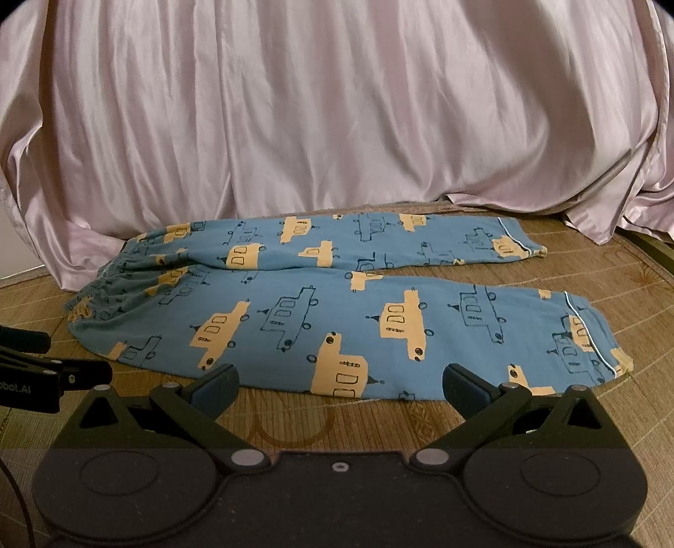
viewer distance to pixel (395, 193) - 55.6 centimetres.
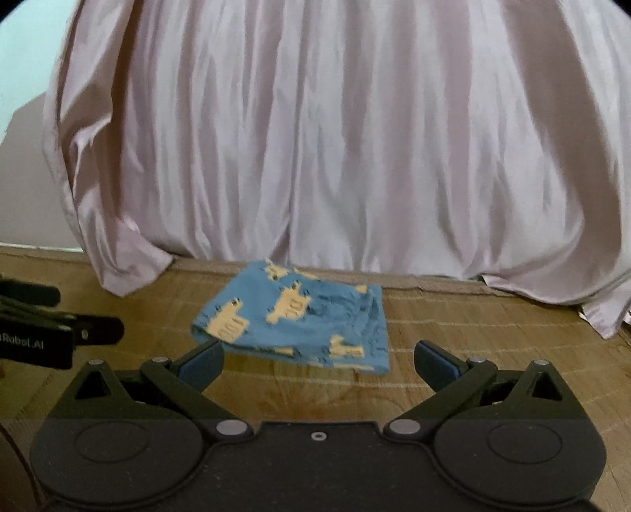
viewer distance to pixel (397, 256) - 54.1 centimetres.
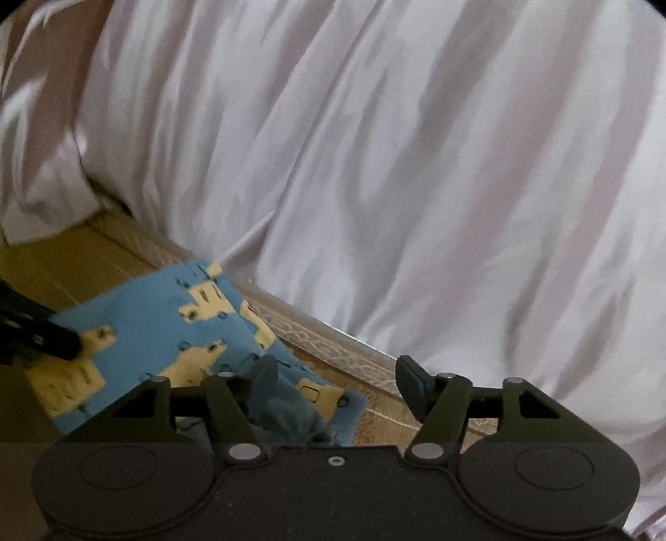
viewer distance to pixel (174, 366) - 18.9 centimetres.
